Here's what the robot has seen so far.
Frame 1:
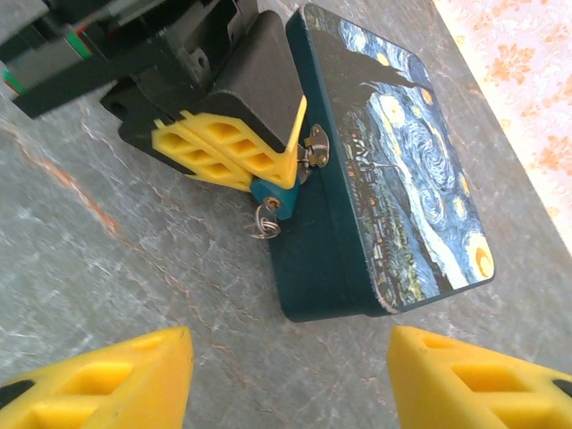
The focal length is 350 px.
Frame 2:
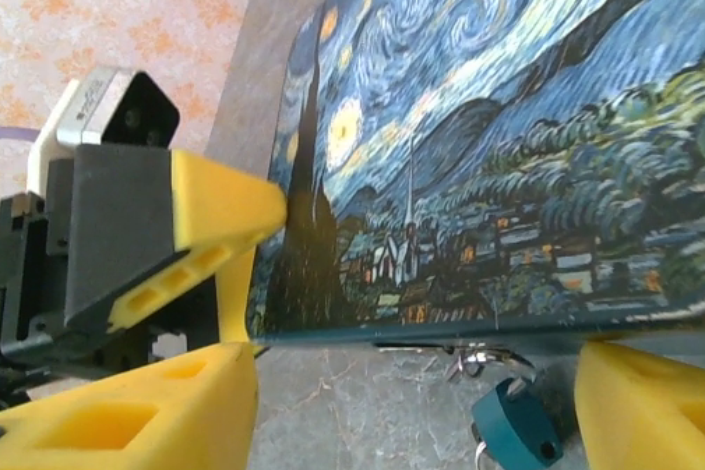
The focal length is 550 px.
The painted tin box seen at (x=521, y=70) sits 57 millimeters from the gripper's fingertips.
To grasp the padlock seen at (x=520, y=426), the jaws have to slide right.
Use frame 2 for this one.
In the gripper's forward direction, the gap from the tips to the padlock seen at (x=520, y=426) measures 36 millimeters.
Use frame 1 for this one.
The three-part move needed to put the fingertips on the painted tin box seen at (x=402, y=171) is 64 millimeters right, 6 millimeters up and 120 millimeters forward.
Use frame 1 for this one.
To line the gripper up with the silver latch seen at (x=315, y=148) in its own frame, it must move 24 millimeters up.
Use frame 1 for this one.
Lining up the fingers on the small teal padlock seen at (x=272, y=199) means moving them 8 millimeters left and 9 millimeters up.
